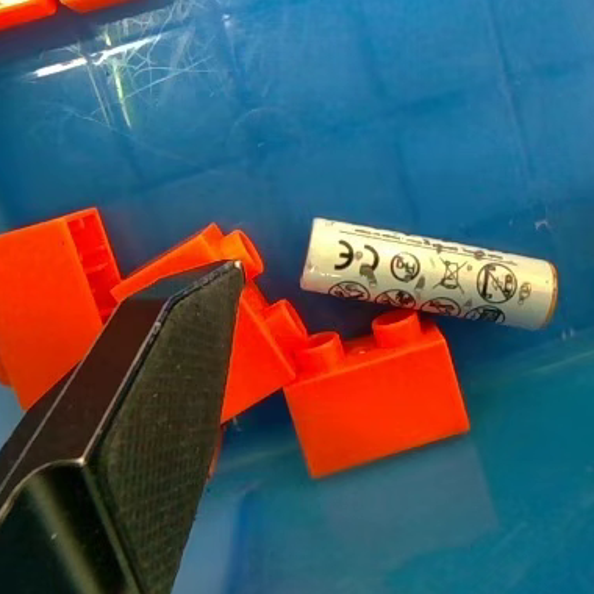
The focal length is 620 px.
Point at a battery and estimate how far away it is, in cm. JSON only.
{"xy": [355, 261], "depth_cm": 13.0}
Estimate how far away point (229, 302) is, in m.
0.096
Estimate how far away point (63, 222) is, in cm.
11.5
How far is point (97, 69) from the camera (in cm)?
12.9
